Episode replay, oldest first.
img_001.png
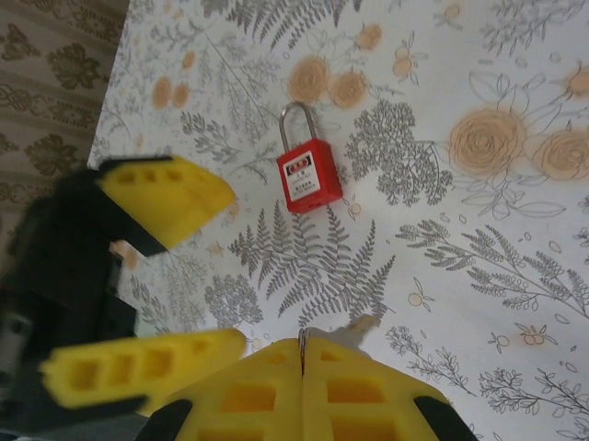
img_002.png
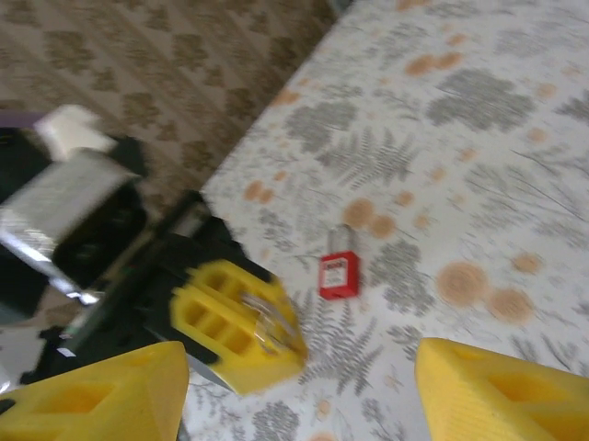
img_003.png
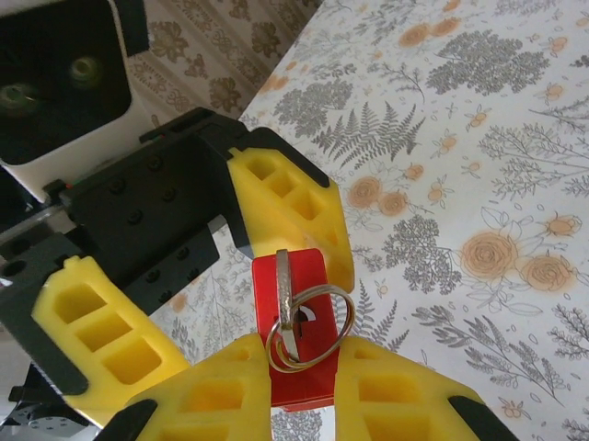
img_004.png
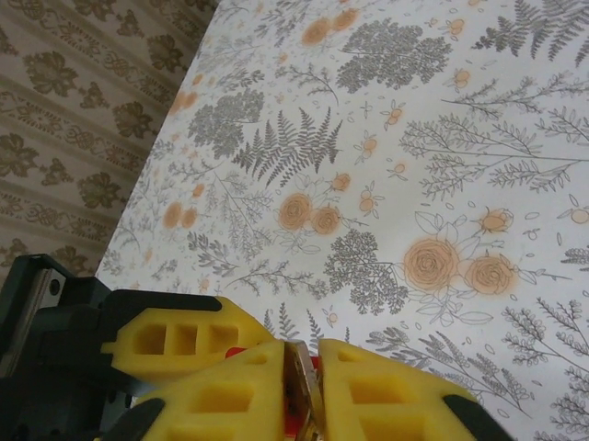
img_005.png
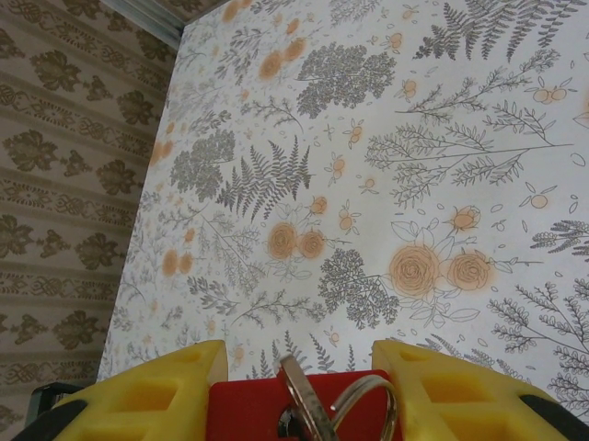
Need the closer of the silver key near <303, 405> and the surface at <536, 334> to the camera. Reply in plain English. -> Pretty sure it's the silver key near <303, 405>.
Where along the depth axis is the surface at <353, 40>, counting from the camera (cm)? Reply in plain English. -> 38.0 centimetres.
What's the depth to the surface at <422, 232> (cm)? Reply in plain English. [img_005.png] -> The surface at <422, 232> sits about 28.5 centimetres away.
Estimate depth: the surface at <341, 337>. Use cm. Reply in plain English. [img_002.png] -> Depth: 35.5 centimetres.
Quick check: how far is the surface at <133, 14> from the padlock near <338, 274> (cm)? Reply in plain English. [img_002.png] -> About 55.8 centimetres.
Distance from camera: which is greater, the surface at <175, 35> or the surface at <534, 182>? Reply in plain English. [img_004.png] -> I'd go with the surface at <175, 35>.
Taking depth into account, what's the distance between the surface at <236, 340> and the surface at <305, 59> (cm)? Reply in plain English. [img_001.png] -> It's about 24.3 centimetres.
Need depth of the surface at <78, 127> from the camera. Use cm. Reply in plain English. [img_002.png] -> It's about 14.3 centimetres away.
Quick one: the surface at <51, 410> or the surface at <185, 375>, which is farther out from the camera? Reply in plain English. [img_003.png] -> the surface at <51, 410>
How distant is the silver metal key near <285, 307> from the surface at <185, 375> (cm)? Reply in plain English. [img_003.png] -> About 2.4 centimetres apart.
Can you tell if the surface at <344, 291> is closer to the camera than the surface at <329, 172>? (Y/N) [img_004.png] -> Y
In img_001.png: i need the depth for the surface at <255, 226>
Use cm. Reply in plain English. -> The camera is 31.5 centimetres from the surface at <255, 226>.
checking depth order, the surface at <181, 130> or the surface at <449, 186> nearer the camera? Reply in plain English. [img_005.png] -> The surface at <449, 186>, it seems.
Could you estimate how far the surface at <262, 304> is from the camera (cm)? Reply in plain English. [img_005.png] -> Close to 37.9 centimetres.
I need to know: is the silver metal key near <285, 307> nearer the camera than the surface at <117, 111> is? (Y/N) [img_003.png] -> Y
